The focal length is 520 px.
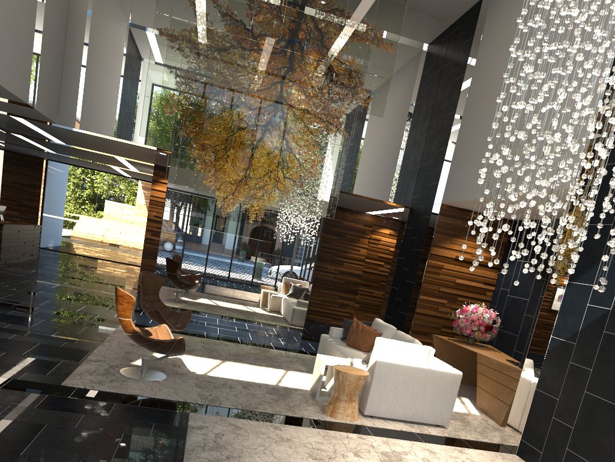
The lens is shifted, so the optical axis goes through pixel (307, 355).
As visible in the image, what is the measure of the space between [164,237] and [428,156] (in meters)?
4.84

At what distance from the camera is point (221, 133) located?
7910mm

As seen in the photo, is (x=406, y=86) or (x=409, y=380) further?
(x=406, y=86)

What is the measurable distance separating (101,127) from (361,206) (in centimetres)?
536

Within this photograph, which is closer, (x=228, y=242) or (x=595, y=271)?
(x=595, y=271)

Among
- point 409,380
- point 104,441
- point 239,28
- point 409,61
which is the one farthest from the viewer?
point 409,61

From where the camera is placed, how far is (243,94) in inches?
309

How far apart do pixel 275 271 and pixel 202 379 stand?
404cm

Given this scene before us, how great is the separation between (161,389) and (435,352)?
4.89 metres

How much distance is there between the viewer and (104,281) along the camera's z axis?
40.1 ft

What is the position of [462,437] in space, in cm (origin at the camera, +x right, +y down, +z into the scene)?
(170, 90, 570)

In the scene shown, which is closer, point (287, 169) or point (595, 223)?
point (595, 223)

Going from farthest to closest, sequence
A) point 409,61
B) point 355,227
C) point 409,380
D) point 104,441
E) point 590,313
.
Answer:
point 355,227 > point 409,61 > point 409,380 > point 590,313 > point 104,441

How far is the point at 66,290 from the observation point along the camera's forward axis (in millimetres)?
9971

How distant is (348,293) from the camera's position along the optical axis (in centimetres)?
1280

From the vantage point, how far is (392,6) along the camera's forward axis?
26.0ft

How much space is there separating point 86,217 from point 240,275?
33.6 feet

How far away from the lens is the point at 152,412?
458cm

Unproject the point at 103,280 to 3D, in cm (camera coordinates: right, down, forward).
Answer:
(-488, -179, 1235)

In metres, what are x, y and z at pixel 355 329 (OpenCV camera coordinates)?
(0.71, -0.38, 7.67)

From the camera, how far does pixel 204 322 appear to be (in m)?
9.44

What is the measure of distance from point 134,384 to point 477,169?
216 inches

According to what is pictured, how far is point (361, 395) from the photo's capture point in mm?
5861
